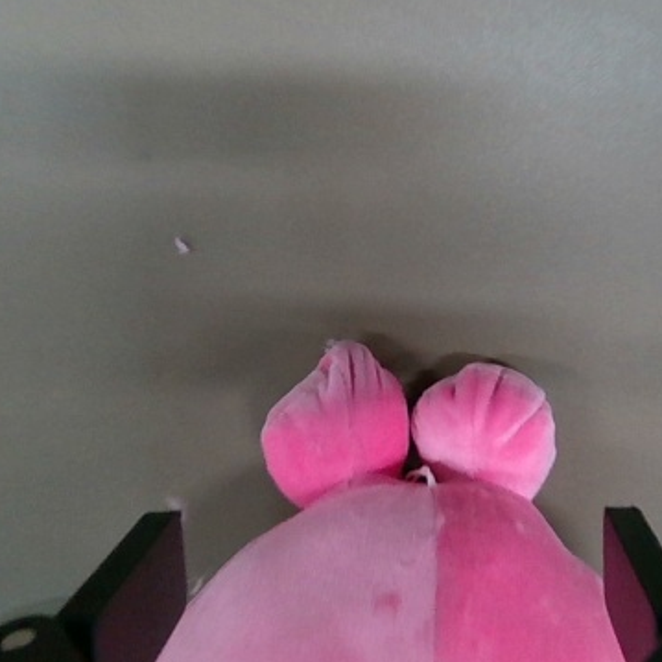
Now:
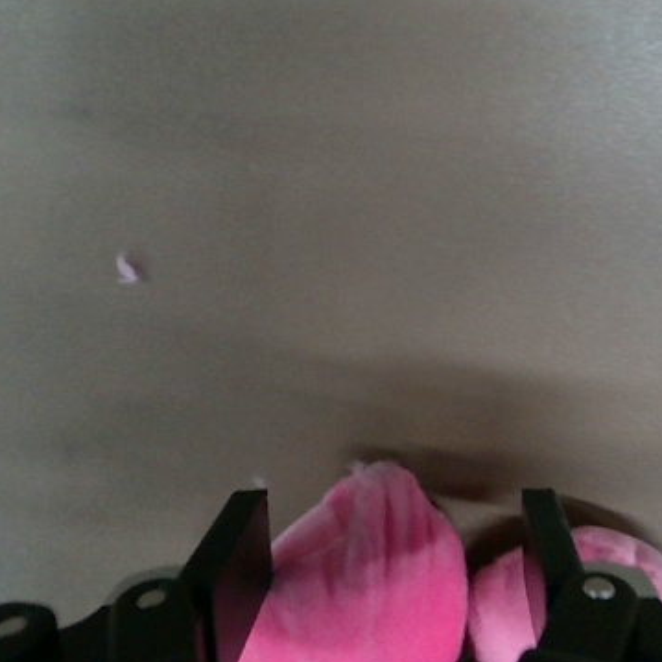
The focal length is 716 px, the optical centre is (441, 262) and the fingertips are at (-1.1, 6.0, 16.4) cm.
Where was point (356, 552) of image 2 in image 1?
[334, 388]
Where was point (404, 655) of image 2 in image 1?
[370, 442]
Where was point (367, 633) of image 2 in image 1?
[346, 430]
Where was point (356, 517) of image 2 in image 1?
[333, 370]
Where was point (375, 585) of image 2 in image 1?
[347, 405]
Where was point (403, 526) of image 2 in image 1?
[361, 373]
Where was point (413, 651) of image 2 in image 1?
[376, 439]
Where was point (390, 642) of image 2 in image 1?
[361, 435]
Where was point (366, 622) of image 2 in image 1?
[344, 424]
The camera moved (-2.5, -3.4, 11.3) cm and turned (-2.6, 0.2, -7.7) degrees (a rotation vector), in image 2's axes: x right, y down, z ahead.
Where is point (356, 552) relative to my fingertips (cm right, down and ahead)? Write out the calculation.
Match in image 1: (334, 388)
Lens distortion: small
With the camera's turn undone = (334, 388) rotated by (2.6, -0.2, 7.7) degrees = (318, 339)
Shift in y = 339 - 552 = -213 px
Pixels from centre = 339 - 262 = 77 px
Depth = (focal length * move down - pixels from centre * move ahead) / shift = (716 * (-3.4) - 77 * 11.3) / (-213) = (-2434.4 - 870.1) / (-213) = -3304.5 / (-213) = 15.5 cm
Right of the camera = (x - centre x) * depth / focal length = (356 - 441) * 15.5 / 716 = -1.8 cm
Down from the camera = (y - centre y) * depth / focal length = (552 - 262) * 15.5 / 716 = 6.3 cm
Offset = (right, down, depth) - fingertips = (-1.8, 6.3, 15.5) - (-1.1, 6.0, 16.4) = (-0.7, 0.3, -0.9) cm
Between the fingers? yes
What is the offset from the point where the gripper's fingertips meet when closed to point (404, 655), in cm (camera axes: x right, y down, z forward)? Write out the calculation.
Match in image 1: (370, 442)
Lens distortion: small
With the camera's turn undone = (370, 442) rotated by (2.6, -0.2, 7.7) degrees = (347, 397)
Shift in y = 397 - 655 = -258 px
Pixels from centre = 397 - 262 = 135 px
Depth = (focal length * move down - pixels from centre * move ahead) / shift = (716 * (-3.4) - 135 * 11.3) / (-258) = (-2434.4 - 1525.5) / (-258) = -3959.9 / (-258) = 15.3 cm
Right of the camera = (x - centre x) * depth / focal length = (404 - 441) * 15.3 / 716 = -0.8 cm
Down from the camera = (y - centre y) * depth / focal length = (655 - 262) * 15.3 / 716 = 8.4 cm
Offset = (right, down, depth) - fingertips = (-0.8, 8.4, 15.3) - (-1.1, 6.0, 16.4) = (0.3, 2.4, -1.1) cm
Between the fingers? no
